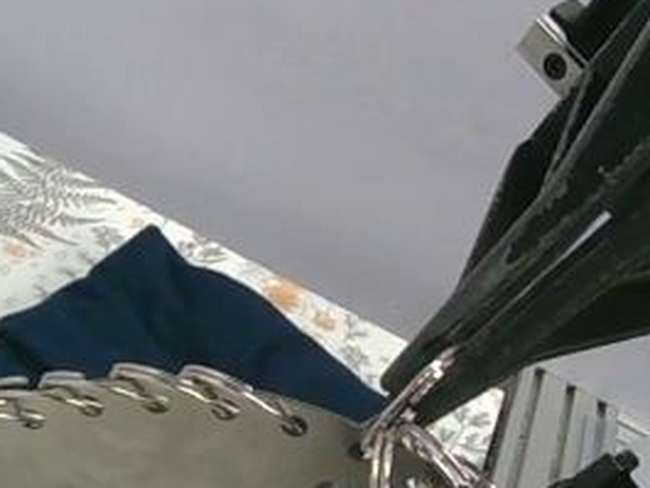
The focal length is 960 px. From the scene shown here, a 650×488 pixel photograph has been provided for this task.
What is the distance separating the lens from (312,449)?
160 mm

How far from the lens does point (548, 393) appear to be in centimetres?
76.7

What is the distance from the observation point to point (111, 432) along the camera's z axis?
0.16m

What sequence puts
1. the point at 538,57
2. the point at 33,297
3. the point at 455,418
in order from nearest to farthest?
the point at 538,57 < the point at 33,297 < the point at 455,418

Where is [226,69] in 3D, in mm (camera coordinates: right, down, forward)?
(-73, -130, 766)

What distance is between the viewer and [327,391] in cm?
61.7

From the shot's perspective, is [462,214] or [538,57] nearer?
[538,57]

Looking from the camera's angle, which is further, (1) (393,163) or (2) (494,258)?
(1) (393,163)

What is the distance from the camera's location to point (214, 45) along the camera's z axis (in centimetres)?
76.2

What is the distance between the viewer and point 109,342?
1.944 ft

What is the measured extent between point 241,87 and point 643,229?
2.103 feet

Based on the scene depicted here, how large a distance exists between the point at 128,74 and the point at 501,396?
15.28 inches

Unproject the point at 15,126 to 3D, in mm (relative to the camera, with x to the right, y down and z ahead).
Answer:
(-256, -95, 842)

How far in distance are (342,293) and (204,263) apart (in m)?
0.13

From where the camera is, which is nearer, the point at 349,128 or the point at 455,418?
the point at 455,418

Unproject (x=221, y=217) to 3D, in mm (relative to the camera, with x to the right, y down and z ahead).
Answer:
(-85, -20, 818)

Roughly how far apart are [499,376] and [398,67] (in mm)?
591

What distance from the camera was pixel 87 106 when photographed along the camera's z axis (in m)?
0.81

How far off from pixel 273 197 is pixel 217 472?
642 mm

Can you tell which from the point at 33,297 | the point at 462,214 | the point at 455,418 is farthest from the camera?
the point at 462,214

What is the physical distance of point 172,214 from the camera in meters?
0.83

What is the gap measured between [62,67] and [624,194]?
717 mm

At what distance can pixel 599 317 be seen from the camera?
0.18m
